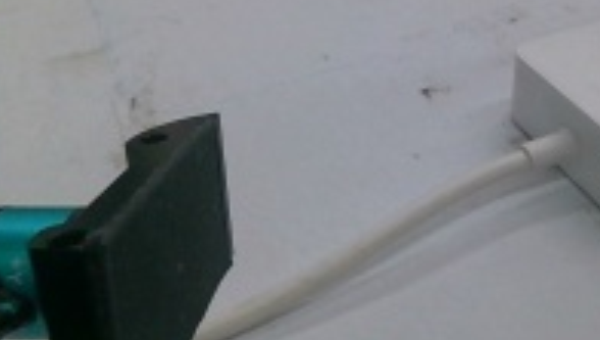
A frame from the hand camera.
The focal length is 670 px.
The spot at pixel (x=396, y=329) has a depth from the camera of 186 mm.
Of the spot at pixel (x=457, y=4) and the spot at pixel (x=396, y=176), the camera is closer to the spot at pixel (x=396, y=176).
The camera is separated from the spot at pixel (x=255, y=246) by 223 mm.
From the viewpoint of this photo, the spot at pixel (x=172, y=326) is 87 mm away.
The spot at pixel (x=310, y=1) lies at a distance from the spot at pixel (x=255, y=246) of about 183 mm.
The spot at pixel (x=310, y=1) sits 363 mm from the camera.
Along the camera's viewing axis, the spot at pixel (x=151, y=102) is 304 mm out.
As the crow flies, the spot at pixel (x=396, y=176) to the spot at pixel (x=396, y=329) is 67 mm.
